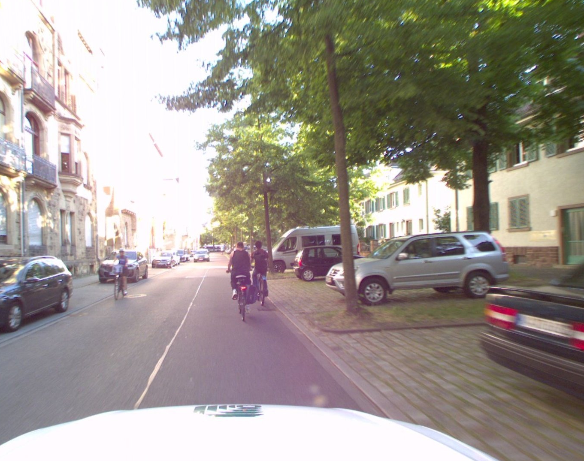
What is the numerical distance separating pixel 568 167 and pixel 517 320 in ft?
54.8

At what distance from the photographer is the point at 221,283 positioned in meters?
18.1

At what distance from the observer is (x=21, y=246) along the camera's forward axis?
49.5 feet

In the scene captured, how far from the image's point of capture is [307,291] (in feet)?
45.1

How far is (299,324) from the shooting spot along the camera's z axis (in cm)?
843

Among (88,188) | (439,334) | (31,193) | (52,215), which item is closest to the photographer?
(439,334)

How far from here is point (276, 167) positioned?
2069cm

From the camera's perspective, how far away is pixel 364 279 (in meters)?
10.6

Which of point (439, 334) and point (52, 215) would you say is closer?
point (439, 334)

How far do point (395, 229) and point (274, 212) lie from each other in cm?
2253

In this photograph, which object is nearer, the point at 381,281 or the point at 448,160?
the point at 381,281

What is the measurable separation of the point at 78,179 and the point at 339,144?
17.2m

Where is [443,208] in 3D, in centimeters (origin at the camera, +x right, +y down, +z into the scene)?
(1063, -152, 3312)

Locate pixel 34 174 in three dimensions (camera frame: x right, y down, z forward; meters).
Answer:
(-12.05, -2.60, 17.67)

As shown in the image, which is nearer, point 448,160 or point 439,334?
point 439,334

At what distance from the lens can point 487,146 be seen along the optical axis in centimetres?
1645

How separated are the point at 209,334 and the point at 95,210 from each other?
70.3 ft

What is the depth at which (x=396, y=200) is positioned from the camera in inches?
1582

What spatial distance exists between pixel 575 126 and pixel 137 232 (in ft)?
115

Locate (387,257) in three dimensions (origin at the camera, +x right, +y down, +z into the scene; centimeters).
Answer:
(220, 69, 1077)

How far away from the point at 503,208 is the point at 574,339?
19.9 m

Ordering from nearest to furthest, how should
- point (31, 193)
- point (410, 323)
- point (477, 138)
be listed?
point (410, 323) < point (477, 138) < point (31, 193)

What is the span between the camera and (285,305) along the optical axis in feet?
36.6
